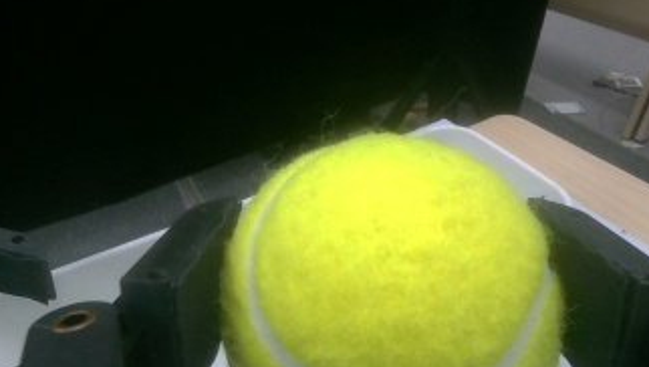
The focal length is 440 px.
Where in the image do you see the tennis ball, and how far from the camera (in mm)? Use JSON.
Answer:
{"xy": [390, 281], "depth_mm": 64}

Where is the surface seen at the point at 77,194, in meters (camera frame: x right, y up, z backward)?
(-0.666, -0.031, -1.208)

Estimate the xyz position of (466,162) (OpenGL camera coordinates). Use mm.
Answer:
(27, 4, -81)

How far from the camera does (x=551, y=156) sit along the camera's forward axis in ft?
1.413

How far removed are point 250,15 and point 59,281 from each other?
1.056 metres

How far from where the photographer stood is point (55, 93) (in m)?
1.035

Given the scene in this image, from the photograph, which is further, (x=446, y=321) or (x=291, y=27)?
(x=291, y=27)

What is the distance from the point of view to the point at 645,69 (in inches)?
75.97

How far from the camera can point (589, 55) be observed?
2.085 metres

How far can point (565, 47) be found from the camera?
218.9 cm

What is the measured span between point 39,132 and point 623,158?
1751mm

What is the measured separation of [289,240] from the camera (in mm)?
69

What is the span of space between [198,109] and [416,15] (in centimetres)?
71.6

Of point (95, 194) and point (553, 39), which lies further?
point (553, 39)

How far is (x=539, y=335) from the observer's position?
69 mm

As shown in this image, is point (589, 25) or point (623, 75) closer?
point (623, 75)

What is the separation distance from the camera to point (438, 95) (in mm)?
1535

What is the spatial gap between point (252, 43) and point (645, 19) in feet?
4.115
